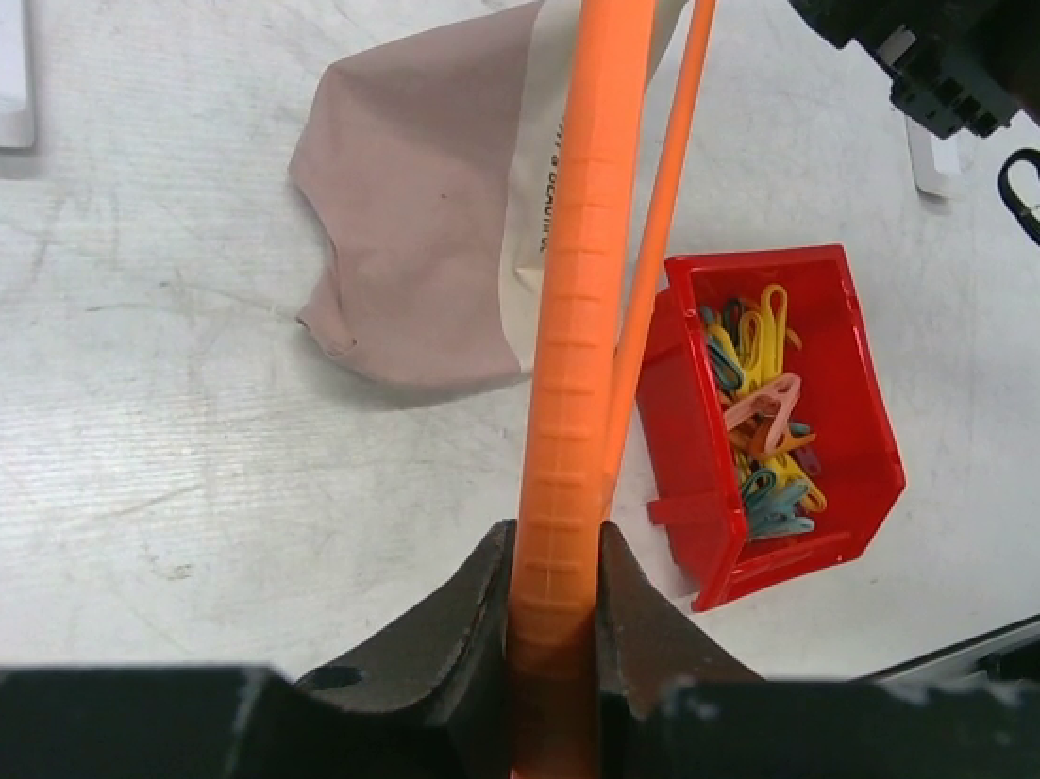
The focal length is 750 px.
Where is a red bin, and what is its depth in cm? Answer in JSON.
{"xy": [701, 512], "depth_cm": 37.7}
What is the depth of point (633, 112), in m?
0.094
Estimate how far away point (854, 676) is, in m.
0.471
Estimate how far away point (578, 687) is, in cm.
10.3
